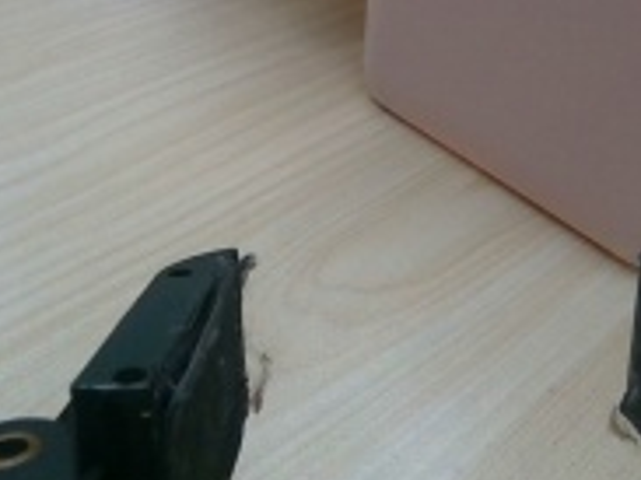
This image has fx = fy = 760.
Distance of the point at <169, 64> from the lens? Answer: Depth: 310 mm.
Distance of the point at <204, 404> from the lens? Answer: Depth: 82 mm.
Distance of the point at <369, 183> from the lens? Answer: Depth: 264 mm.
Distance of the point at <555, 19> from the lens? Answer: Depth: 213 mm.
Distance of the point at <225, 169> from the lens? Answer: Depth: 265 mm.
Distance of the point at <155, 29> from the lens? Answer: Depth: 329 mm.
